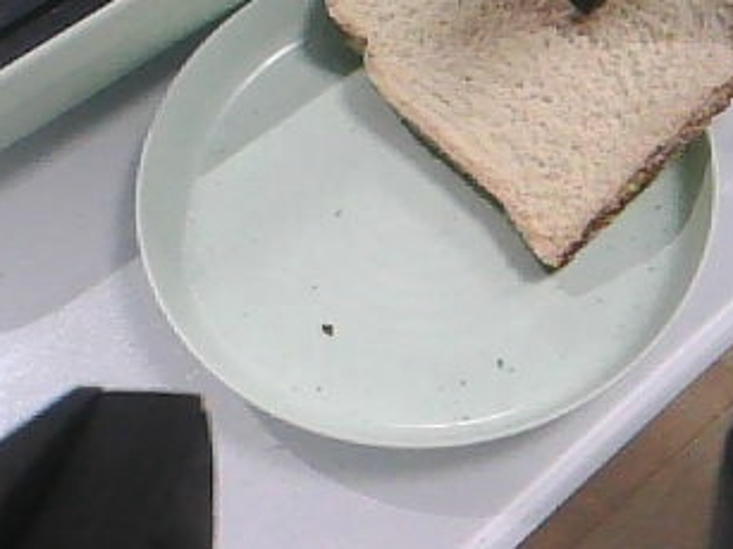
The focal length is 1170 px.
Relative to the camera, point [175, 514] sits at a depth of 10.2 cm.
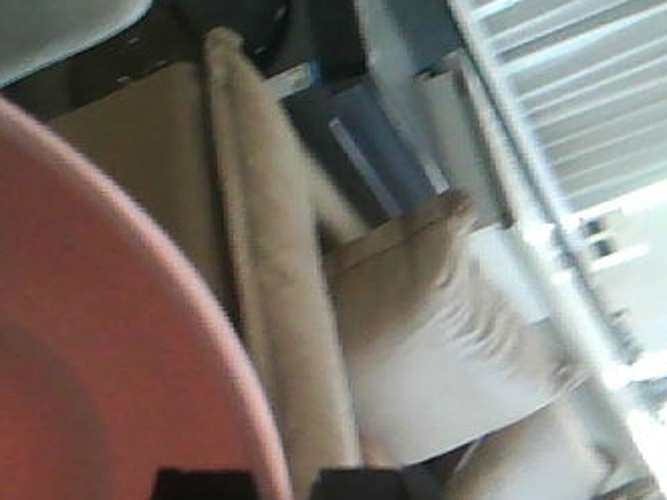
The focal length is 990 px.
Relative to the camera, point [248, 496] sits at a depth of 10.6 cm.
